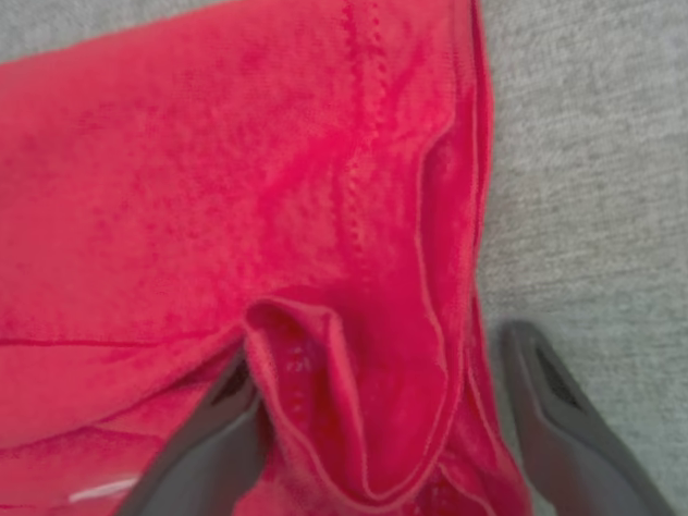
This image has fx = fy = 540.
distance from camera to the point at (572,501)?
Looks like 7.0 centimeters.

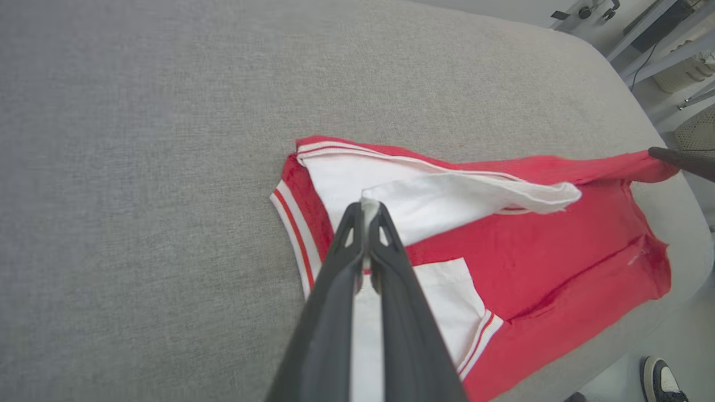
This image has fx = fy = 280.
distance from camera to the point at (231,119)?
Looks like 20.7 centimeters.

